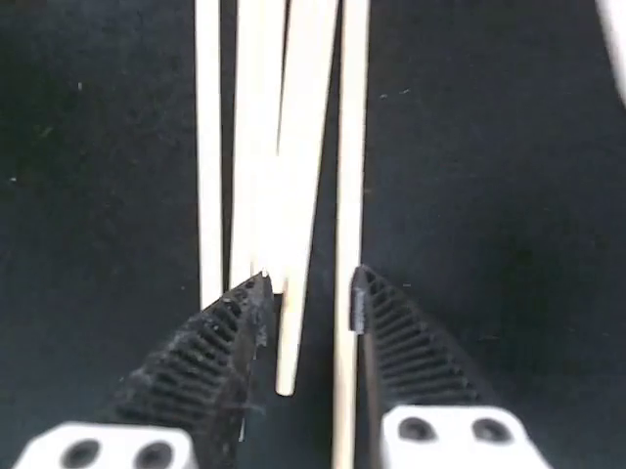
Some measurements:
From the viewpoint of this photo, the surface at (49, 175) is 12.6 centimeters away.
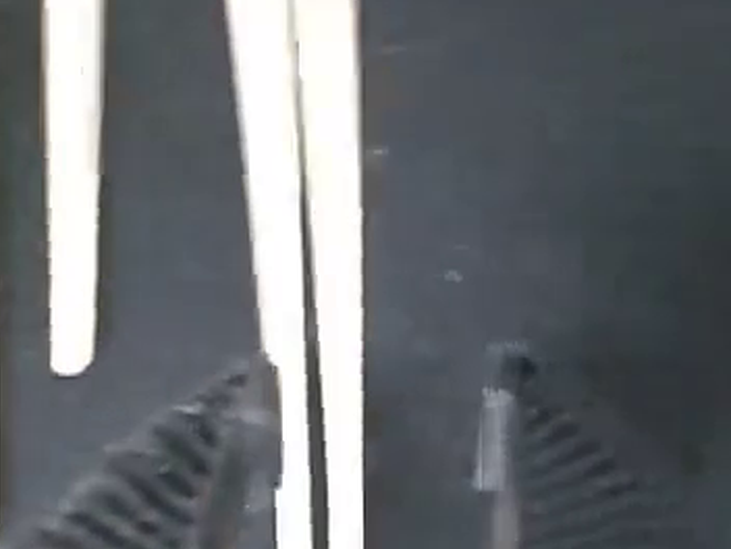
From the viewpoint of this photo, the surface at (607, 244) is 16.2 centimeters away.
